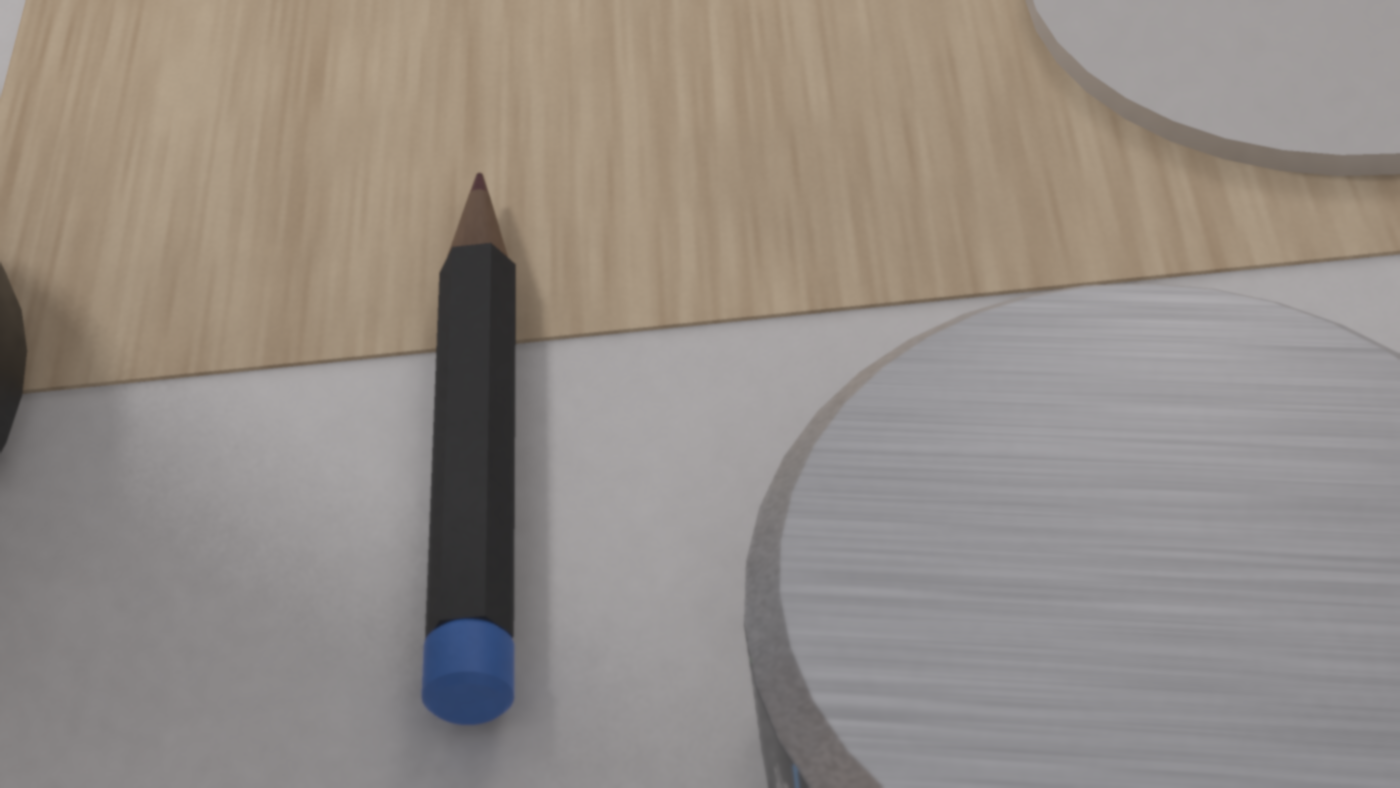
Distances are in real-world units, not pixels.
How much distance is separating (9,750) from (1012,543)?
0.409 feet

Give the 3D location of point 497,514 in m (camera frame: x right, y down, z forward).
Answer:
(-0.025, 0.015, 0.260)

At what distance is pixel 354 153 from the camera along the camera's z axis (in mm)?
319

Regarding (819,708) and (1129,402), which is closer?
(819,708)

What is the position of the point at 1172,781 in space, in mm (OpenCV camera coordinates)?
(44, 36, 198)

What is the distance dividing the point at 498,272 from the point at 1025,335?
82 millimetres

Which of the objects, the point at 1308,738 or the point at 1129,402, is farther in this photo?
the point at 1129,402

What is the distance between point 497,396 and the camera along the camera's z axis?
0.272 meters

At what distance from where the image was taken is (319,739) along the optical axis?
0.252m

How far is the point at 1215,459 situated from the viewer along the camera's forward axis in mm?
222

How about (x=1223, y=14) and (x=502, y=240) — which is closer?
(x=502, y=240)

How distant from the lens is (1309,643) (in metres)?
0.206

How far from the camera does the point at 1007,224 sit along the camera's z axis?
0.971 feet

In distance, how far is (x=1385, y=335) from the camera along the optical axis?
0.277m

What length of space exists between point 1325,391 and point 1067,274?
0.217ft

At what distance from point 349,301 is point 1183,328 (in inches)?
4.79

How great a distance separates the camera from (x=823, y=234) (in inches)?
11.74
